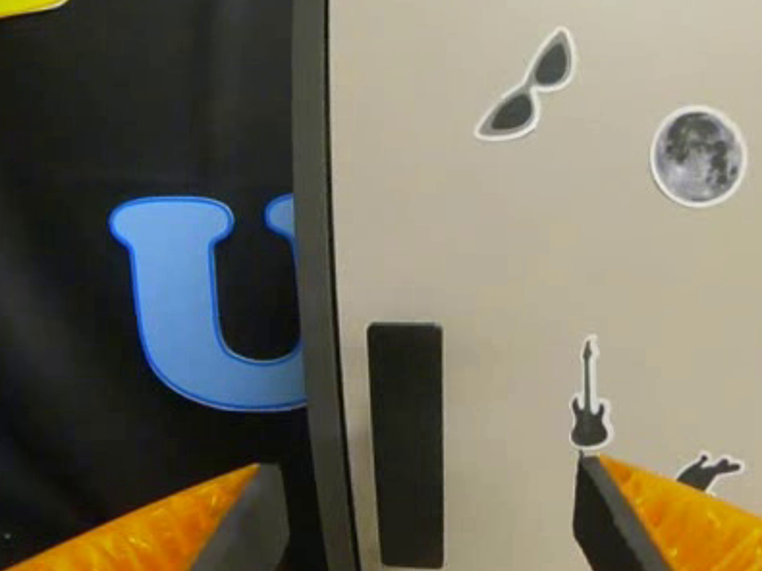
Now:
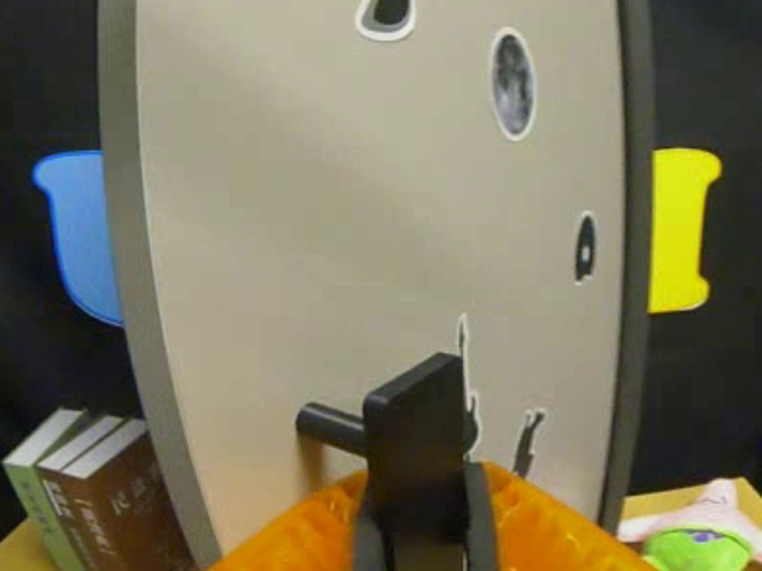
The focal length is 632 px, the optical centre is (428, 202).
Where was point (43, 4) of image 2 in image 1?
[126, 15]
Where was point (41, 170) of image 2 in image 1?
[121, 216]
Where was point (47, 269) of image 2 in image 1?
[123, 332]
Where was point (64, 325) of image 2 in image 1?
[139, 396]
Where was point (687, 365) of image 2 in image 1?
out of view
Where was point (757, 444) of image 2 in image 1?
out of view
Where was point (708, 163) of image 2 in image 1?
out of view
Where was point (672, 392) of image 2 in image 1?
out of view
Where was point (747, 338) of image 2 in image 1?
out of view
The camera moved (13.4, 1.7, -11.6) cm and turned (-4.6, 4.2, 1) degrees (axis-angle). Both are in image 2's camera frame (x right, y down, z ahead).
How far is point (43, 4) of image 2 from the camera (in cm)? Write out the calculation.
In image 1: (126, 15)
Lens distortion: too large to triangulate
Depth ≈ 77.1 cm
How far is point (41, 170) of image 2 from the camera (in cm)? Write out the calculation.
In image 1: (121, 216)
Lens distortion: too large to triangulate
Depth ≈ 79.3 cm
